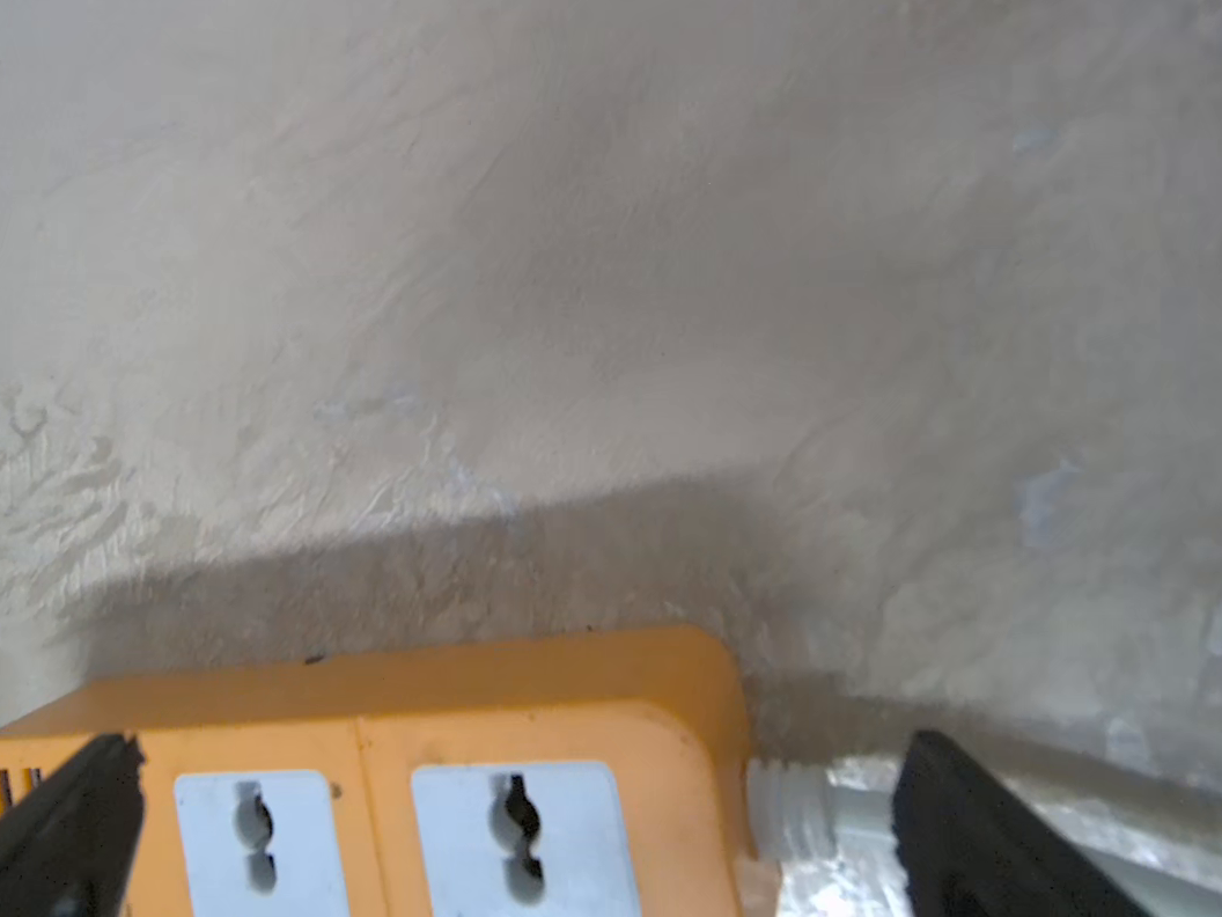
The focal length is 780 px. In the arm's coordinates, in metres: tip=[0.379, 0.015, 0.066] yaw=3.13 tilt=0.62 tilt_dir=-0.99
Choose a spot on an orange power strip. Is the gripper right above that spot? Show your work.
Orange power strip: at (442, 703)
Going straight down, the gripper lands at: (574, 724)
Gap right in the picture: about -0.023 m
Gap up in the picture: about -0.002 m
Picture right, in the arm's axes = (cos(yaw), sin(yaw)) = (cos(3.13), sin(3.13)) = (-1.000, 0.012)
Picture up, in the arm's axes = (-sin(yaw), cos(yaw)) = (-0.012, -1.000)
Move = gap right * picture right + gap up * picture up = -0.023 * (-1.000, 0.012) + (-0.002) * (-0.012, -1.000) = (0.023, 0.002) m
Goal = tip + move = (0.379, 0.015) + (0.023, 0.002) = (0.402, 0.017) m
Length of the move = sqrt(0.023^2 + 0.002^2) = 0.023 m
Lined up (within 0.02 m)? 0.023 >= 0.02, so no
